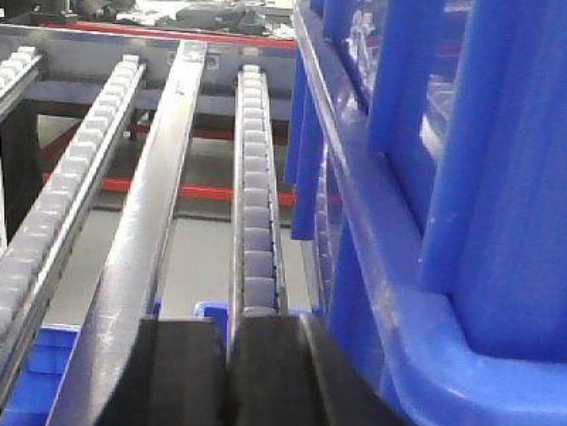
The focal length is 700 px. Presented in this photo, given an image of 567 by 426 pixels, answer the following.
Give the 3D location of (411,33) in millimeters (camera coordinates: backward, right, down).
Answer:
(-264, 47, -67)

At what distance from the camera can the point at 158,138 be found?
706 mm

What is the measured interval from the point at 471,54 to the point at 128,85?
74.3 cm

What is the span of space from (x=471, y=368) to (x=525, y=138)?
0.06 metres

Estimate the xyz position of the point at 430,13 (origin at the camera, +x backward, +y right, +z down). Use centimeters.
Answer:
(-25.1, 5.2, -7.1)

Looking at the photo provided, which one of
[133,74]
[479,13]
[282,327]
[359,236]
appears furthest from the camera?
[133,74]

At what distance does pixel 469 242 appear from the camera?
0.634ft

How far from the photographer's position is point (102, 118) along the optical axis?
77.7 centimetres

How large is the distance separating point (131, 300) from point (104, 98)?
0.45 m

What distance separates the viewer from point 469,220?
7.66 inches

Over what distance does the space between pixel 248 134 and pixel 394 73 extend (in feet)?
1.72

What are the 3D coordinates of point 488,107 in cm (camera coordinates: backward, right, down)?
(-17.8, 5.0, -2.6)

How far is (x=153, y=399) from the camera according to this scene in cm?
9.0

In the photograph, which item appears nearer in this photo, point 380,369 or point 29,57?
point 380,369

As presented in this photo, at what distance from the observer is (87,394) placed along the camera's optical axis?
34.6cm

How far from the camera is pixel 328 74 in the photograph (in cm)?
39.0

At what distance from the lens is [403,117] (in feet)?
0.88

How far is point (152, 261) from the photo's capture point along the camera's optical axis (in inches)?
18.81

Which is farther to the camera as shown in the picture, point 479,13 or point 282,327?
point 479,13

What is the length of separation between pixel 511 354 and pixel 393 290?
0.118ft

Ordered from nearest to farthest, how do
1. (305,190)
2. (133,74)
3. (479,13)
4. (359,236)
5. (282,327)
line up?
(282,327) < (479,13) < (359,236) < (305,190) < (133,74)

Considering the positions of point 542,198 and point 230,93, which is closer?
point 542,198

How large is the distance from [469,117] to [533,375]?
6.5 centimetres
